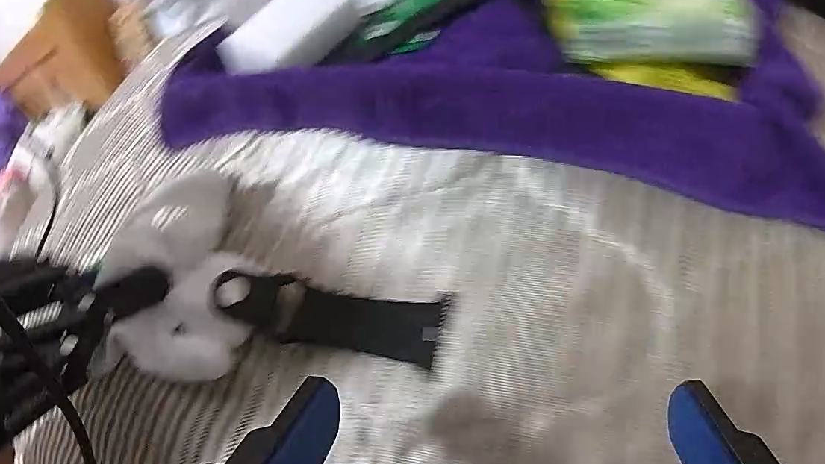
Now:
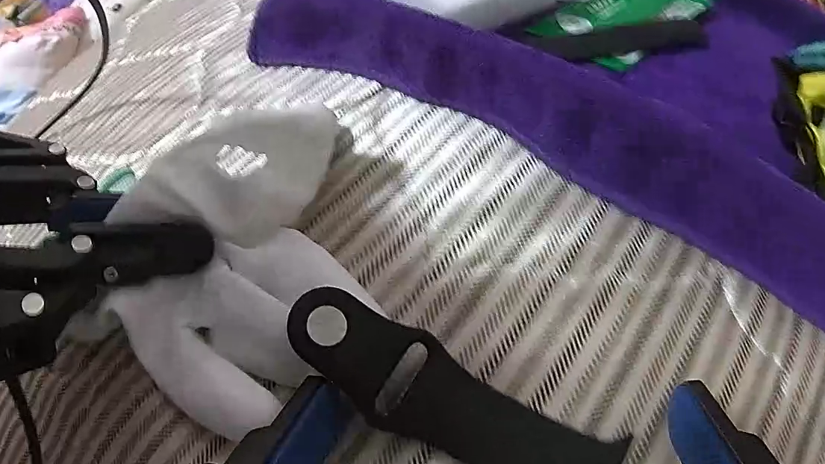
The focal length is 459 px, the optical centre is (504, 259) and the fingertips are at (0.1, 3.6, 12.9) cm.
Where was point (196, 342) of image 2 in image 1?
[174, 338]
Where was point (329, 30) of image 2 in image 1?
[206, 110]
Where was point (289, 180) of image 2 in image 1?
[203, 218]
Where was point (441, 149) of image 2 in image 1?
[301, 160]
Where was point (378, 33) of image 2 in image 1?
[235, 100]
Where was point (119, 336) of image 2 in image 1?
[125, 361]
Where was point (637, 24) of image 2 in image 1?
[430, 6]
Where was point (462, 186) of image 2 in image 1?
[318, 179]
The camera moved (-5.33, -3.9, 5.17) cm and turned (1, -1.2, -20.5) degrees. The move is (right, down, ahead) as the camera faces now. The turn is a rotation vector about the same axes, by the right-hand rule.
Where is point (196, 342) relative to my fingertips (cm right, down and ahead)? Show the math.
Match in image 1: (174, 338)
Lens distortion: too large to triangulate
Depth by eye ~ 11.1 cm
Right of the camera ~ -9.0 cm
Down from the camera ~ 2.4 cm
From the fingertips = (right, down, depth) - fingertips = (-9.0, 2.4, 11.1) - (0.1, 3.6, 12.9) = (-9.1, -1.2, -1.8) cm
Would the fingertips close on that exact spot? no
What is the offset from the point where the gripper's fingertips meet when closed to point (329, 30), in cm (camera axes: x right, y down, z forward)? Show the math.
Match in image 1: (206, 110)
Lens distortion: too large to triangulate
Depth by eye ~ 17.9 cm
Right of the camera ~ -7.9 cm
Down from the camera ~ -10.4 cm
From the fingertips = (right, down, depth) - fingertips = (-7.9, -10.4, 17.9) - (0.1, 3.6, 12.9) = (-8.0, -14.0, 5.0) cm
Would the fingertips close on that exact spot? no
